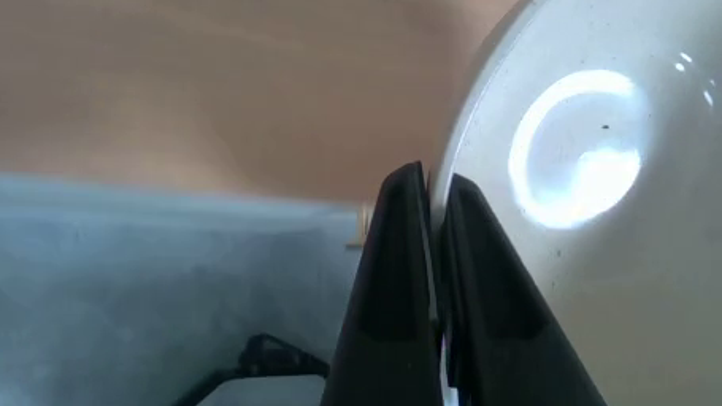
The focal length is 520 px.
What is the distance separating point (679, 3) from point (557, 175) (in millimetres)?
54

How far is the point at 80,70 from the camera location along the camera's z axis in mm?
149

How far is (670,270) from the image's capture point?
0.513 ft

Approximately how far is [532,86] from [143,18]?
11.5cm

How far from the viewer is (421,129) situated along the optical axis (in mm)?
194

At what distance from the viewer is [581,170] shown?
6.02 inches

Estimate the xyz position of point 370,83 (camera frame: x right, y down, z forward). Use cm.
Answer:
(0.4, -4.3, 18.7)

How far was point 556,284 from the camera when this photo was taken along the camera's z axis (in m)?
0.16

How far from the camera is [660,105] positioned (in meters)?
0.15

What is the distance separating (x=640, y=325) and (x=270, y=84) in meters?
0.14

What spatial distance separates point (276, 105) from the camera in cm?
17.2

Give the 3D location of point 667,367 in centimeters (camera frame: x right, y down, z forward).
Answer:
(9.2, 4.9, 14.7)

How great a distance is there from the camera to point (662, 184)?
0.16m

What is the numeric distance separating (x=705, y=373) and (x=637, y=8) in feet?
0.35

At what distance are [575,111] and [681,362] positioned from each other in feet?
0.27

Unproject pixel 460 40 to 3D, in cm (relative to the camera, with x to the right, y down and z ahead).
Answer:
(4.1, -6.6, 20.8)

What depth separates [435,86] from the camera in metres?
0.20

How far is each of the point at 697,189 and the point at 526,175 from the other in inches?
2.25

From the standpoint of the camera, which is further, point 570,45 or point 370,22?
point 370,22
